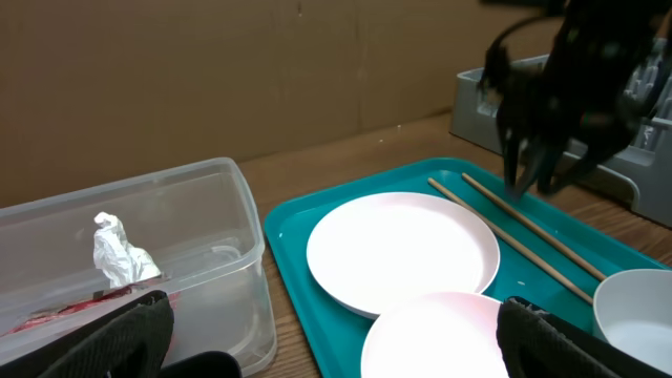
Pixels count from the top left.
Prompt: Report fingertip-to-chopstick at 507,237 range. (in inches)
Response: 12.3 in

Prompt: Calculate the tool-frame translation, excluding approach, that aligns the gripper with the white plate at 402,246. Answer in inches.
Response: 2.7 in right; 5.5 in down

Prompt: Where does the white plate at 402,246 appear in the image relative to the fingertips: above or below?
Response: above

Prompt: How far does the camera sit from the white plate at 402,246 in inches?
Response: 14.2 in

